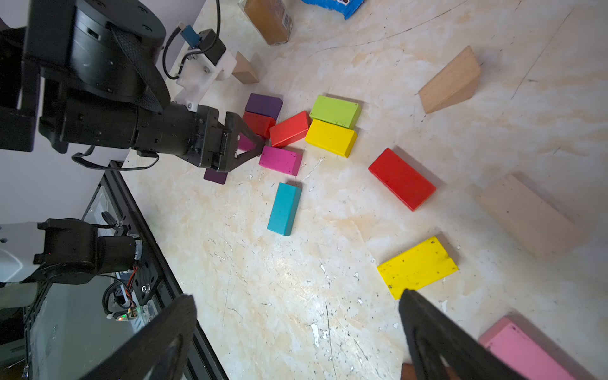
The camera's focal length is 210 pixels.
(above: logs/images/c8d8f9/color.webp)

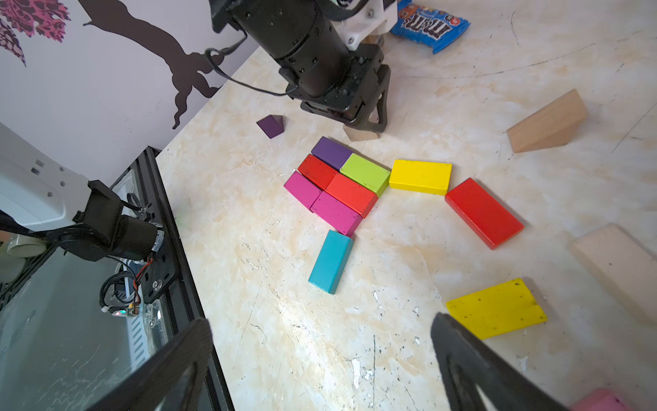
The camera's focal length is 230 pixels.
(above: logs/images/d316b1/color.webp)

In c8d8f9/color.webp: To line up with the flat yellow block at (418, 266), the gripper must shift right.
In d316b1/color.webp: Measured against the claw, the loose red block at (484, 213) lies right.
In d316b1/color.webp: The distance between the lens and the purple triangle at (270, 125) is 15.4 in.
